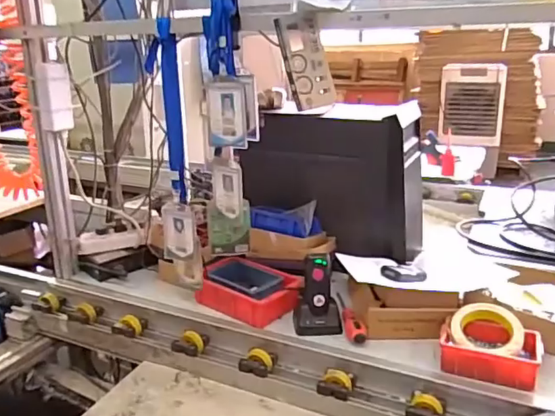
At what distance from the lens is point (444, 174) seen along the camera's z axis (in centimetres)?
211.8

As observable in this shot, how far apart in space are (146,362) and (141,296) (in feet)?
0.63

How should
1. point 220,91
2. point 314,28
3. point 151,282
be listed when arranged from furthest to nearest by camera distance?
point 151,282 > point 220,91 > point 314,28

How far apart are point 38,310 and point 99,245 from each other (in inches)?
7.67

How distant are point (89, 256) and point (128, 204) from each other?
11.17 inches

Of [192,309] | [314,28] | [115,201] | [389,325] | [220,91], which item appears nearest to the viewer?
[314,28]

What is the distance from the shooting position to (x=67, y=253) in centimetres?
121.2

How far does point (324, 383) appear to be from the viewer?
2.896 feet

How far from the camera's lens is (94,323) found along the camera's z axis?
3.717 feet

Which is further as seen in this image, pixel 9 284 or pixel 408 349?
pixel 9 284

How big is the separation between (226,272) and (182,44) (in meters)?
0.69

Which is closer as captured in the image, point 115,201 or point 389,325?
point 389,325

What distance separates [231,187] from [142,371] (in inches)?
15.95

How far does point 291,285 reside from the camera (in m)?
1.05

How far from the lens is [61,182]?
3.821 ft

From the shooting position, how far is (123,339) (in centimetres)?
107.1

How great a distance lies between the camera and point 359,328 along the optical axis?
0.95 meters

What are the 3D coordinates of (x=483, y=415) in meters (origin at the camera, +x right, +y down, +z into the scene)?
(0.316, 0.317, 0.830)

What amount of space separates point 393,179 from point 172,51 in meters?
0.51

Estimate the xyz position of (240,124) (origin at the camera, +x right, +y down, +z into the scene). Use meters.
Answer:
(-0.061, -0.137, 0.864)

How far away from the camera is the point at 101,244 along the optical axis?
1.26 metres

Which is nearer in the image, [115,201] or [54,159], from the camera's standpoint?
[54,159]

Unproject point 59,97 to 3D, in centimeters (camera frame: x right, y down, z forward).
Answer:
(-45.8, -23.1, 109.4)
